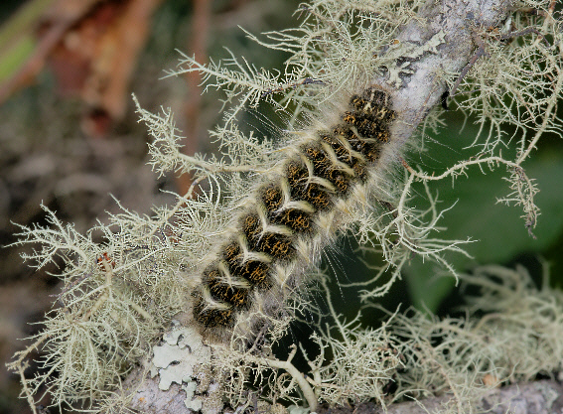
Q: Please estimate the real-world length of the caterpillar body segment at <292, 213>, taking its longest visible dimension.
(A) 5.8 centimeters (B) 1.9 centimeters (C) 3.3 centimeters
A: (A)
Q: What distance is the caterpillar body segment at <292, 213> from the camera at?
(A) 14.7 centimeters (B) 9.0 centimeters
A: (A)
